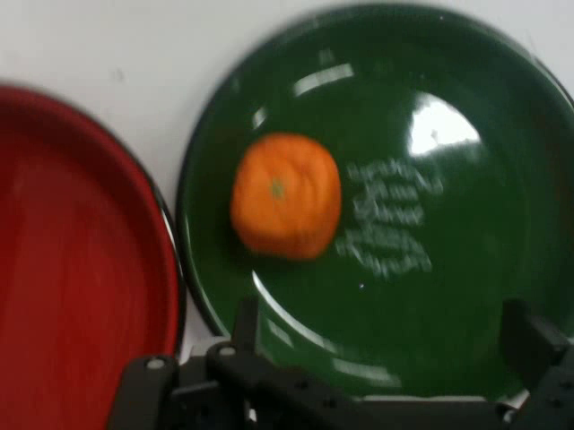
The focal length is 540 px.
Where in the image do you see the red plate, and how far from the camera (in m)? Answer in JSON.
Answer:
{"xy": [82, 296], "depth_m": 0.313}

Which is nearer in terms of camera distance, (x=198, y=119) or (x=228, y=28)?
(x=198, y=119)

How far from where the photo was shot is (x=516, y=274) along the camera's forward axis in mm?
304

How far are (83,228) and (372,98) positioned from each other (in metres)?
0.186

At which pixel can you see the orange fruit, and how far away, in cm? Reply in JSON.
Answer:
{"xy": [287, 196], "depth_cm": 26.6}

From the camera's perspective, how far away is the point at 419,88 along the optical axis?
32.2 cm

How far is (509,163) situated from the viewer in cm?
31.3

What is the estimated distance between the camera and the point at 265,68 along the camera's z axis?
308 mm

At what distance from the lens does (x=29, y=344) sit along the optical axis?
31.1cm

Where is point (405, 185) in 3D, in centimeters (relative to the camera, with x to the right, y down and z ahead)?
(6.8, -1.7, 31.5)

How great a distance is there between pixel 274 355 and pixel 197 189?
10.1 cm

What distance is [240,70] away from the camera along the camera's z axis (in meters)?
0.300

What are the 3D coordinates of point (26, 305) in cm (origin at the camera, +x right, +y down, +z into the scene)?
(-15.0, 5.3, 31.4)

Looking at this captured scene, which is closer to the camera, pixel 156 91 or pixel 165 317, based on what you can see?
pixel 165 317

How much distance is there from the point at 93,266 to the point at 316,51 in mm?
179

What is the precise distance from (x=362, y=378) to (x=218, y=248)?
10.7 centimetres

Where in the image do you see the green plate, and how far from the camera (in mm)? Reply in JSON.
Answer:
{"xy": [484, 286], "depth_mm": 304}

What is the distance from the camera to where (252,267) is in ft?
1.019

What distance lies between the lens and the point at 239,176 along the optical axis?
0.275 m
